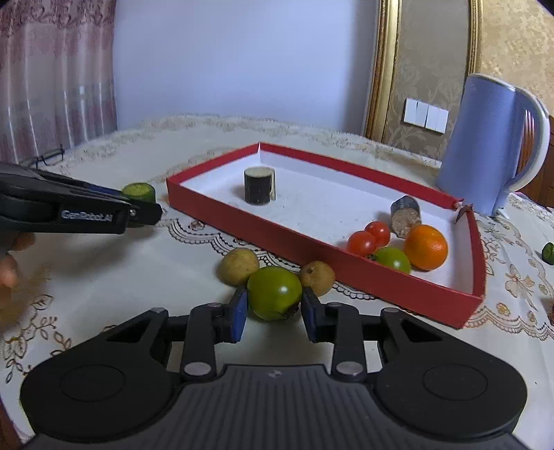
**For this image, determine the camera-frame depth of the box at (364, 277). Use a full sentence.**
Looking through the camera, the box at (364, 277) is about 7.0 inches away.

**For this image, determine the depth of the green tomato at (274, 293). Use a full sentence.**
Looking through the camera, the green tomato at (274, 293) is about 5.2 inches away.

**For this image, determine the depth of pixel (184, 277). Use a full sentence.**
Looking through the camera, pixel (184, 277) is about 7.5 inches away.

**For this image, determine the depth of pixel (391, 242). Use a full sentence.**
Looking through the camera, pixel (391, 242) is about 9.6 inches away.

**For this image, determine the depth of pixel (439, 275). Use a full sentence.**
Looking through the camera, pixel (439, 275) is about 8.0 inches away.

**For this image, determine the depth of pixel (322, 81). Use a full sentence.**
Looking through the camera, pixel (322, 81) is about 33.6 inches away.

